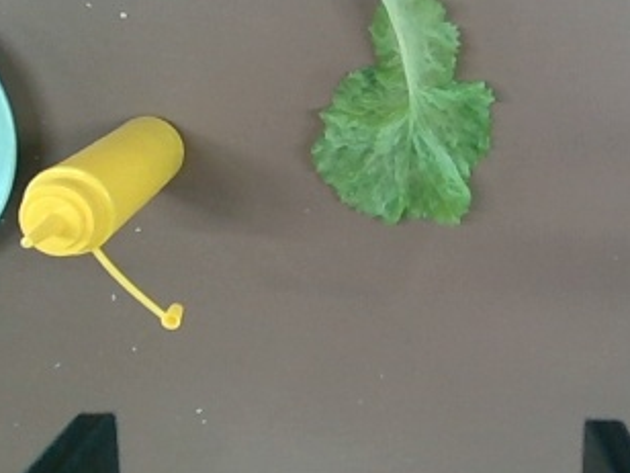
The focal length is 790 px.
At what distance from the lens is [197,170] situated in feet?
1.822

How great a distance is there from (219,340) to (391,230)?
153 millimetres

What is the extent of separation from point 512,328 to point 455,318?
4.2 centimetres

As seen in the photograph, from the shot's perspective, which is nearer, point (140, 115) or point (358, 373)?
point (140, 115)

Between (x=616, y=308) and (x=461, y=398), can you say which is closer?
(x=616, y=308)

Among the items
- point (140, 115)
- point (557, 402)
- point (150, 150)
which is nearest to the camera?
point (150, 150)

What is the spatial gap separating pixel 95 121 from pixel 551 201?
12.44 inches

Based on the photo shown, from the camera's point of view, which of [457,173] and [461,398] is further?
[461,398]

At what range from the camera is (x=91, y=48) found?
53.2cm

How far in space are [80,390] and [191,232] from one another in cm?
15.6

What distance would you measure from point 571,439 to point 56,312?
39.4 centimetres

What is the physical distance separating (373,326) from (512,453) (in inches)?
5.91

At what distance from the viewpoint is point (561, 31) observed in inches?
19.37

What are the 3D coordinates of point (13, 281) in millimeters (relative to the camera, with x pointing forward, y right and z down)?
(601, -214, 30)

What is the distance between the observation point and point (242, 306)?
58.9 centimetres

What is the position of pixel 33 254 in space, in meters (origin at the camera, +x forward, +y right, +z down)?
(0.592, -0.197, 0.011)

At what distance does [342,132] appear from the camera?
20.37 inches

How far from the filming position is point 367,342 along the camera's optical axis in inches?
23.20

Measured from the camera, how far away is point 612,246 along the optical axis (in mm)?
541

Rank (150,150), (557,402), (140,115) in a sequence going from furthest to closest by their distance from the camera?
(557,402) → (140,115) → (150,150)

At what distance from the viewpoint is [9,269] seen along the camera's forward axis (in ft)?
1.962

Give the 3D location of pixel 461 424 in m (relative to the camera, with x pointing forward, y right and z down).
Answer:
(0.607, 0.111, 0.141)

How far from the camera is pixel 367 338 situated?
0.588 metres
